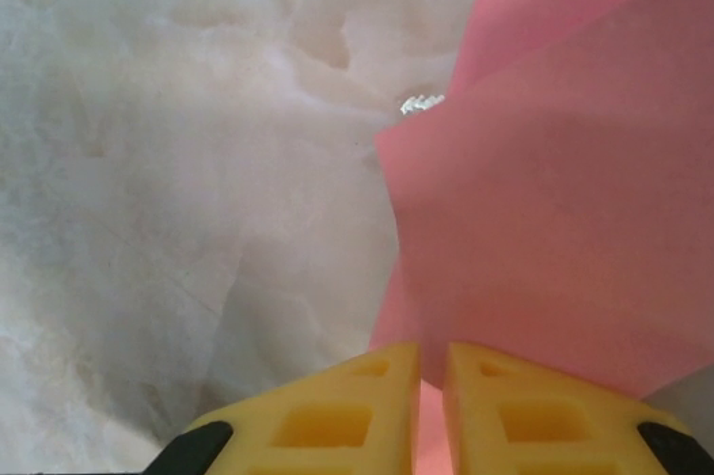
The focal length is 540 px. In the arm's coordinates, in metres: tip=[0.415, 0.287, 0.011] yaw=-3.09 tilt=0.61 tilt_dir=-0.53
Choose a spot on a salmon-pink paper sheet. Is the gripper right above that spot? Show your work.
Salmon-pink paper sheet: at (622, 193)
Going straight down, the gripper lands at: (440, 364)
Gap right in the image ≈ 0.030 m
Gap up in the image ≈ 0.034 m
Image right, in the arm's axes = (cos(yaw), sin(yaw)) = (cos(-3.09), sin(-3.09)) = (-0.999, -0.052)
Image up, in the arm's axes = (-sin(yaw), cos(yaw)) = (0.052, -0.999)
Move = gap right × image right + gap up × image up = 0.030 × (-0.999, -0.052) + 0.034 × (0.052, -0.999) = (-0.028, -0.036) m
New position = tip + move = (0.415, 0.287) + (-0.028, -0.036) = (0.387, 0.251) m
Length of the move = √((-0.028)² + (-0.036)²) = 0.046 m
Lined up (within 0.02 m)? 0.046 ≥ 0.02, so no
